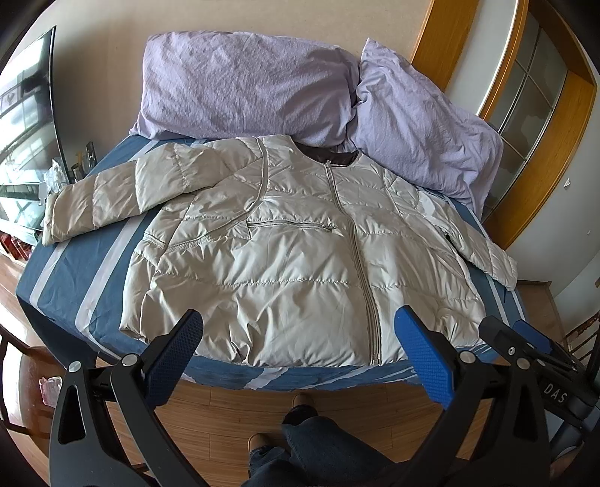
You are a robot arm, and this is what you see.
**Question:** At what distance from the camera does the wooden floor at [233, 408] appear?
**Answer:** around 73 cm

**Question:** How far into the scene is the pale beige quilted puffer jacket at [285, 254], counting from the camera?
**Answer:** around 28 cm

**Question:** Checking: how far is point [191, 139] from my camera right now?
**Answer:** around 53 cm

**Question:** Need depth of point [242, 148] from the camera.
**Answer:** around 49 cm

